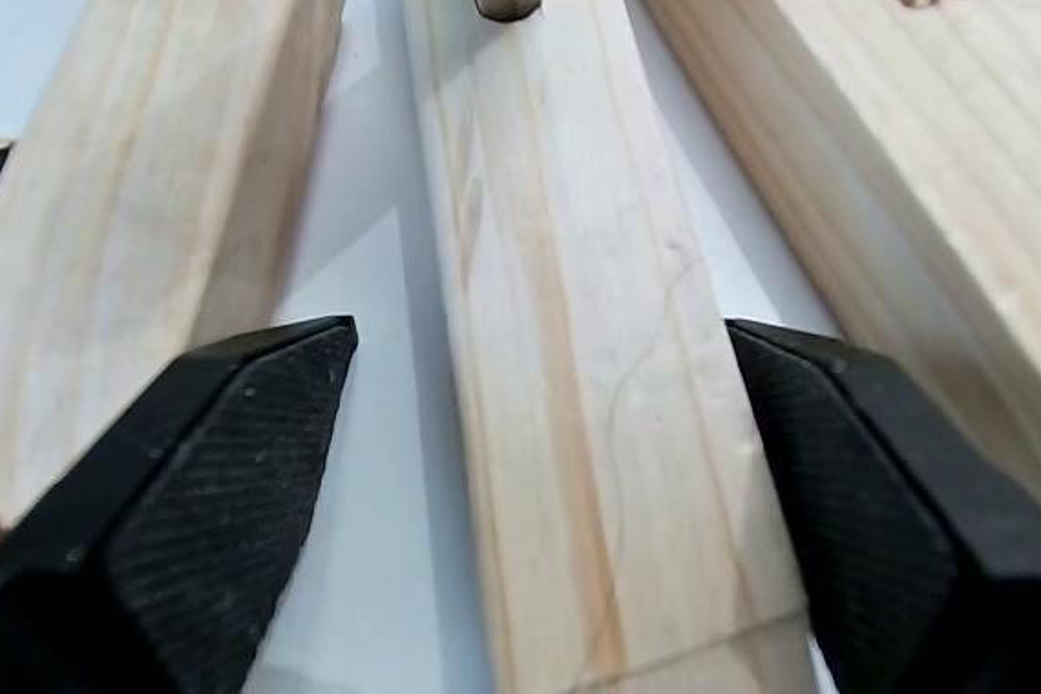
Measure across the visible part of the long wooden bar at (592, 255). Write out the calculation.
Real size ≈ 3.7 cm
Edges: (443, 276), (696, 242)
Size in pixels = √((696 − 443)² + (276 − 242)²) = 255 px
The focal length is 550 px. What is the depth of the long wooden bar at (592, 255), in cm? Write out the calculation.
Distance from the camera = focal length × real size / size in pixels = 550 × 3.7 / 255 = 8.0 cm
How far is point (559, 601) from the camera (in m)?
0.066
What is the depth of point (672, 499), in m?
0.067
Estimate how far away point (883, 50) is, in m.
0.089
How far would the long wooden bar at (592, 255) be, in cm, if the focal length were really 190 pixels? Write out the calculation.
Distance from the camera = focal length × real size / size in pixels = 190 × 3.7 / 255 = 2.8 cm
